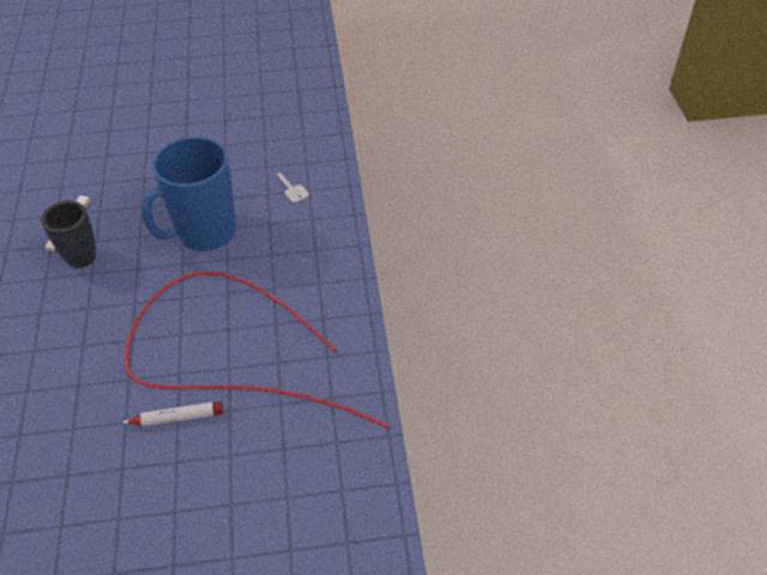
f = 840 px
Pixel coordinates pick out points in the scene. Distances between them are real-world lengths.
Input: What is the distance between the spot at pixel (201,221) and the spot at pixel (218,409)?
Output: About 8.4 inches.
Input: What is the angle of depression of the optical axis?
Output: About 50 deg.
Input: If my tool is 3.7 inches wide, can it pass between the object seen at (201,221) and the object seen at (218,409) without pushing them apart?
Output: Yes.
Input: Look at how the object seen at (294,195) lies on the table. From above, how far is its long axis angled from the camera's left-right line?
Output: About 56 deg.
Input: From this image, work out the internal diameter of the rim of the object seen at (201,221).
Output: About 2.8 inches.
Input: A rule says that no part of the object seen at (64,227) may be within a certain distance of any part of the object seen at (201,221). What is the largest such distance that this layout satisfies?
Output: About 2.3 inches.
